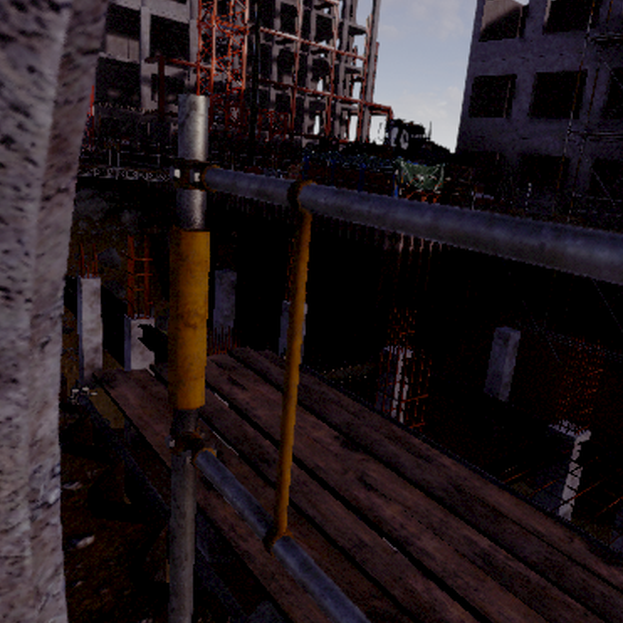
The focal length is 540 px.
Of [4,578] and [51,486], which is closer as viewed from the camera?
[4,578]

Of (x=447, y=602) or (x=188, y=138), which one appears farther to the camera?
(x=447, y=602)

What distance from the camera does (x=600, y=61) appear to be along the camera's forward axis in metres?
23.5

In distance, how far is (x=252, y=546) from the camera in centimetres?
213

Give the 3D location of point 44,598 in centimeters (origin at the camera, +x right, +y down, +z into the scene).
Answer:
(-33, 36, 72)

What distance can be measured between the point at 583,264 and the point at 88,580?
6.32 ft

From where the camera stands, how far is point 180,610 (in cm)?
117

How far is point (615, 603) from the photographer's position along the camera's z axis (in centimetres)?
190

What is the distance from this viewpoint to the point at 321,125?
216 ft

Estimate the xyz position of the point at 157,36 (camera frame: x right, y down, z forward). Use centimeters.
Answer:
(-1333, -2452, 4958)

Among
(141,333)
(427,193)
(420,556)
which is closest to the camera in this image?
(420,556)

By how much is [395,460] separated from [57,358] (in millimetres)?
2381

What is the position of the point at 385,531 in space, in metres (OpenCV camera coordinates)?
(0.32, 0.92, 2.24)

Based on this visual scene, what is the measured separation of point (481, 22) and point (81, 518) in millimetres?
33180

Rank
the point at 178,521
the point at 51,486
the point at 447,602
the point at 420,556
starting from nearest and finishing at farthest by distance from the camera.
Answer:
the point at 51,486 < the point at 178,521 < the point at 447,602 < the point at 420,556

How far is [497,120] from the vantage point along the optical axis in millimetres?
28446

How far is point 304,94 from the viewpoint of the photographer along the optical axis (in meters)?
54.6

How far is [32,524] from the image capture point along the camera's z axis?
27.2 inches

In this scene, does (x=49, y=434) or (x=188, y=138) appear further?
(x=188, y=138)

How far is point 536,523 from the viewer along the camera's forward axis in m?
2.36

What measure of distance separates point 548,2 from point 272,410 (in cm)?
3000

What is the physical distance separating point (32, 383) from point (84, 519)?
176 cm

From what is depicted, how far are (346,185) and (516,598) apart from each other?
787 inches
